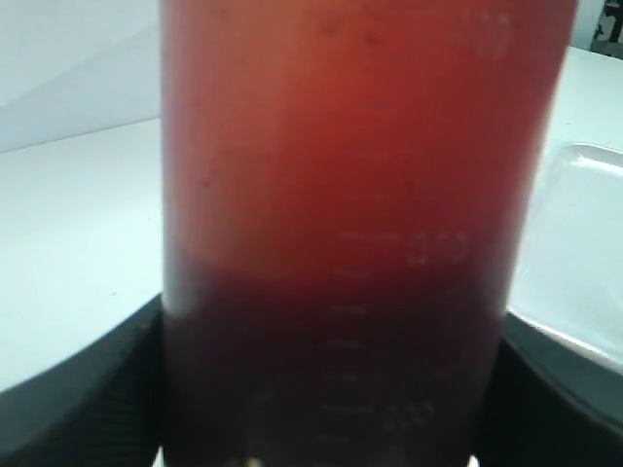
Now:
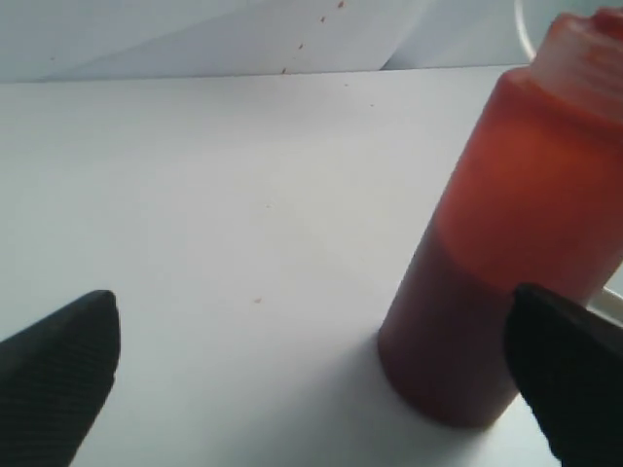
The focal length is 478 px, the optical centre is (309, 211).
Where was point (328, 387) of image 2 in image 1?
out of view
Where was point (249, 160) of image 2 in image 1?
[119, 213]
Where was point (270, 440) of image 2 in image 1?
out of view
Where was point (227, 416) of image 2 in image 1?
out of view
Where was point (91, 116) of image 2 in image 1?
out of view
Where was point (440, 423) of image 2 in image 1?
out of view
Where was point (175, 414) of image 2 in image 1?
out of view
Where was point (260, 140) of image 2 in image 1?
[140, 184]
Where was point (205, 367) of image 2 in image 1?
out of view
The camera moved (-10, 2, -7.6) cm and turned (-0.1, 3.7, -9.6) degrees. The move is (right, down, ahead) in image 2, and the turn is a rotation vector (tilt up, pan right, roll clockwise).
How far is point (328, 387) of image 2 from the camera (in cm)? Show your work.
Match in image 1: out of view, so can't triangulate
Depth ≈ 23.9 cm
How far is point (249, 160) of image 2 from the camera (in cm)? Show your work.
Match in image 1: (119, 213)
Lens distortion: small
Corrected for the turn = (119, 213) rotated by (0.1, -3.7, 9.6) degrees = (85, 177)
Shift in x = 85 - 249 = -164 px
Pixels from centre = 85 - 309 = -224 px
Depth = (focal length · move right - pixels from centre · move ahead) / shift = (478 · (-10) - (-224) · (-7.6)) / (-164) = (-4780 - 1702.4) / (-164) = -6482.4 / (-164) = 39.5 cm
